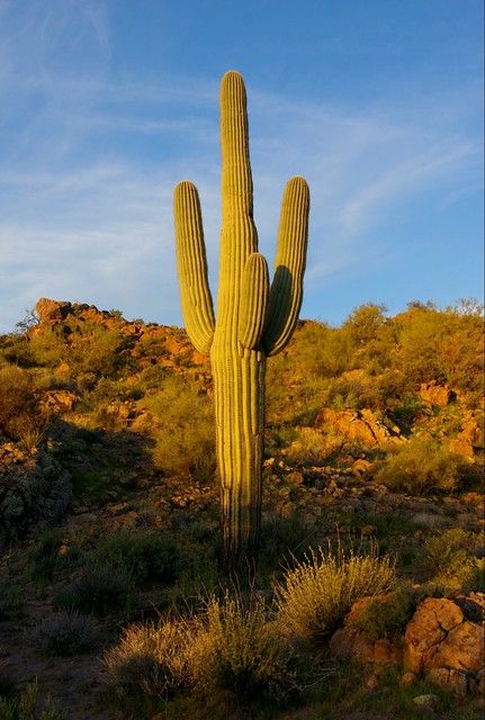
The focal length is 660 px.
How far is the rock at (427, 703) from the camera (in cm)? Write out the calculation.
Endpoints: (412, 702), (438, 702)
Actual span ≈ 16.6 cm
Span in pixels = 438 − 412 = 26 px
Distance = focal length × actual span / span in pixels = 660 × 16.6 / 26 = 421.4 cm
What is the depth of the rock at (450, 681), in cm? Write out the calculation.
Endpoints: (429, 671), (468, 686)
Actual span ≈ 27.8 cm
Span in pixels = √((468 − 429)² + (686 − 671)²) = 42 px
Distance = focal length × actual span / span in pixels = 660 × 27.8 / 42 = 436.9 cm
